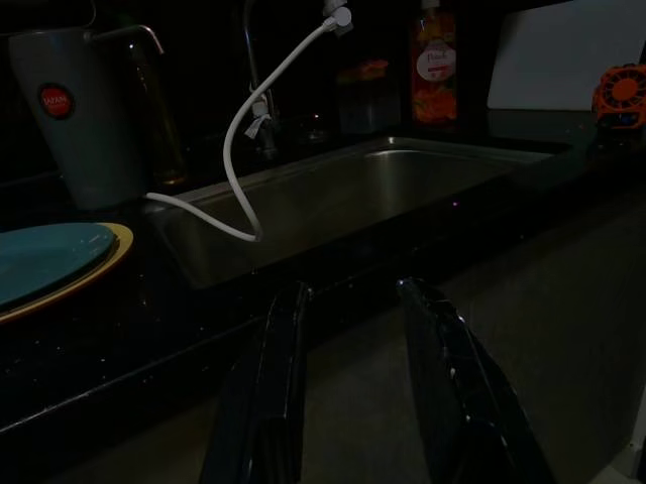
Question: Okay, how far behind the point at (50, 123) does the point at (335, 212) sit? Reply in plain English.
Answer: It's 11 in farther away.

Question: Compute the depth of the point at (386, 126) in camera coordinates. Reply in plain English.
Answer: Somewhere near 35 in.

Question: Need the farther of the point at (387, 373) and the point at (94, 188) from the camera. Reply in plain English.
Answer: The point at (94, 188).

